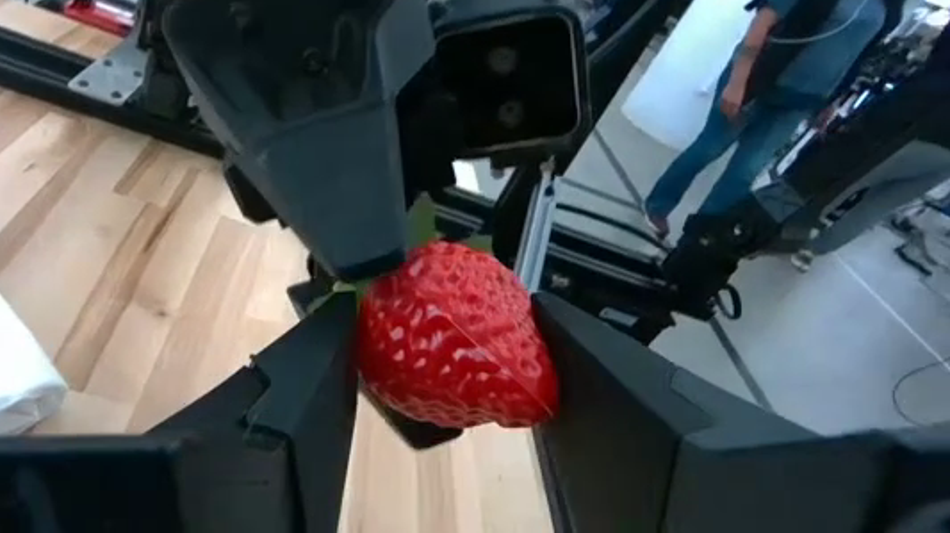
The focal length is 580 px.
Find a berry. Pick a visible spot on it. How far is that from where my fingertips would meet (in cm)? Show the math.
Where the fingertips would meet: at (443, 318), depth ~ 11.0 cm
Berry: at (455, 334), depth ~ 8.6 cm
Ahead = object depth - fingertip depth = 8.6 - 11.0 = -2.4 cm
Right of the fingertips ~ 0.0 cm
Down from the fingertips ~ -0.2 cm
Distance = sqrt(ahead**2 + right**2 + down**2) = sqrt((-2.4)**2 + 0.0**2 + (-0.2)**2) = 2.4 cm
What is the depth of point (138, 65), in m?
0.578
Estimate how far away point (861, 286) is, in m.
3.496
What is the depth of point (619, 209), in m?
2.906
